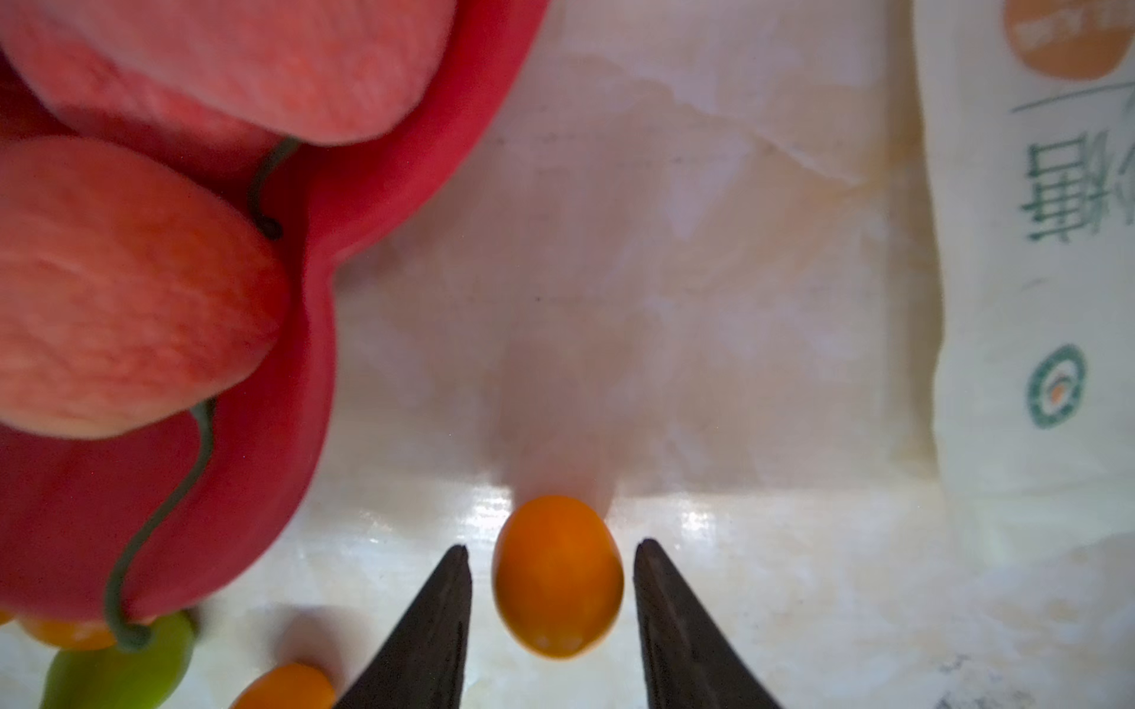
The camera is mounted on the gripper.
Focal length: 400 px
**narrower than 5cm, the orange ball at (x=557, y=565)? (yes/no)**
yes

**Q: distance between the orange ball at (x=557, y=565) and the peach at (x=143, y=282)?**
8.4cm

